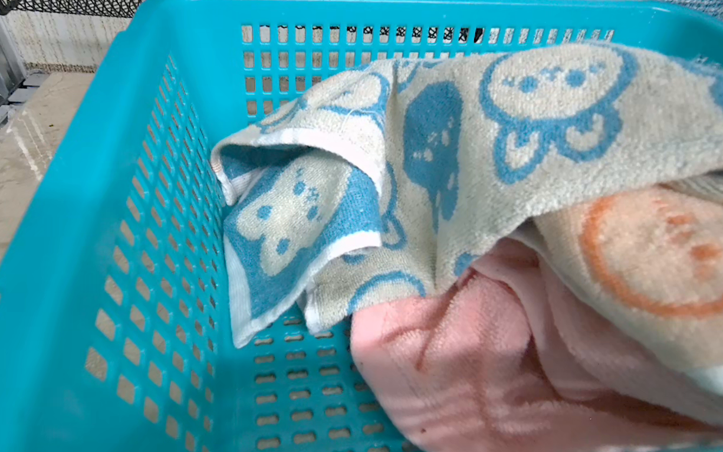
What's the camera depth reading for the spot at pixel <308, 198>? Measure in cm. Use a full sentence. The spot at pixel <308, 198> is at a depth of 18.6 cm.
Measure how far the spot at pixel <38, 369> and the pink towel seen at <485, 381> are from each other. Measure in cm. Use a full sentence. The distance separating the spot at pixel <38, 369> and the pink towel seen at <485, 381> is roughly 15.7 cm.
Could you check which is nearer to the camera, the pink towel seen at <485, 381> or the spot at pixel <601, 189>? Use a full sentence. Of the pink towel seen at <485, 381> and the spot at pixel <601, 189>, the camera is closer to the spot at pixel <601, 189>.
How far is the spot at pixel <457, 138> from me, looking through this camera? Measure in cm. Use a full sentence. The distance from the camera to the spot at pixel <457, 138> comes out to 17.2 cm.
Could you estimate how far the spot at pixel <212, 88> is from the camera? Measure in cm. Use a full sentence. The estimated depth of the spot at pixel <212, 88> from the camera is 23.1 cm.
